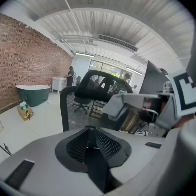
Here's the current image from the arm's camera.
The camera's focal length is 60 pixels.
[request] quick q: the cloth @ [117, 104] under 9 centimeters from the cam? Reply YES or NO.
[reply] NO
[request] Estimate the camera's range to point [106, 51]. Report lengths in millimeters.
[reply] Approximately 2654 millimeters
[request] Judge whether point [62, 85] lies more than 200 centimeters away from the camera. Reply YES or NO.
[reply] YES
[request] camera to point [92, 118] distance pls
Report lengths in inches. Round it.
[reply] Approximately 15 inches
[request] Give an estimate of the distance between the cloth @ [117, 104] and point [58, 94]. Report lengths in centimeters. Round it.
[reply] Approximately 309 centimeters
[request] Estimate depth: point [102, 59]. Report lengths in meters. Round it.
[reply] Approximately 3.52 meters
